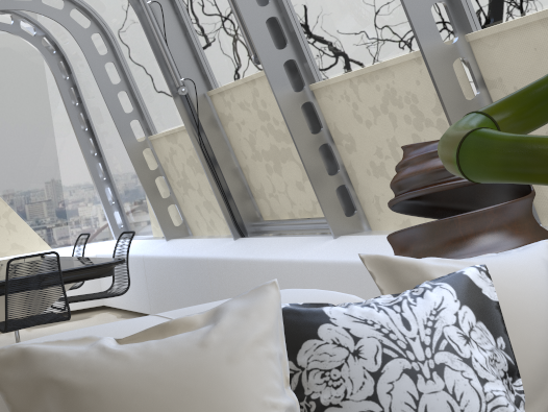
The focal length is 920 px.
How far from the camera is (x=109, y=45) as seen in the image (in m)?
8.63

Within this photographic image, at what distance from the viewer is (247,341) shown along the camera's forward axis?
1.76 metres

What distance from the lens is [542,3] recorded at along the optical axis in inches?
167

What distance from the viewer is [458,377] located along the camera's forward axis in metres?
1.83

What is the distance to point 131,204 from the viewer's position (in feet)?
33.5

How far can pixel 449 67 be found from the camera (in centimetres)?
464

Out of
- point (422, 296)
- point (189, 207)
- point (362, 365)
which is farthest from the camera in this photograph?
point (189, 207)

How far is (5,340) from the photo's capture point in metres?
8.73

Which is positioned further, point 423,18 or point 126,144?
point 126,144

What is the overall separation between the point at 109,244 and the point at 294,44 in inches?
194

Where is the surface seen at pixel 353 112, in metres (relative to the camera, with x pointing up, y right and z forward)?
(0.58, 0.49, 5.73)

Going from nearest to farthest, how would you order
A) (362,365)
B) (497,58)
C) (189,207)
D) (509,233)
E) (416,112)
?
(362,365) → (509,233) → (497,58) → (416,112) → (189,207)

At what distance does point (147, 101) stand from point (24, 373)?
698cm

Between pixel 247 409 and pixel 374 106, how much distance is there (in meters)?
4.04

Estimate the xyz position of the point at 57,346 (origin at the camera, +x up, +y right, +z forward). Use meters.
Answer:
(-0.28, -0.42, 1.79)

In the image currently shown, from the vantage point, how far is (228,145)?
24.2 feet

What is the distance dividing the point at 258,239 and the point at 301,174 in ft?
2.49

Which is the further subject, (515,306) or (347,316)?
(515,306)

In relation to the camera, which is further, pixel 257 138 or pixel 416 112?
pixel 257 138

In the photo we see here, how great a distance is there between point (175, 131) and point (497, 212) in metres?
4.89

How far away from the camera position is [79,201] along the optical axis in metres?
10.5

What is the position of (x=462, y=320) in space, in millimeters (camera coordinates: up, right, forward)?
(-235, 384, 1937)

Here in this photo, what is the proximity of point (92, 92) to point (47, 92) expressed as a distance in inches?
25.2
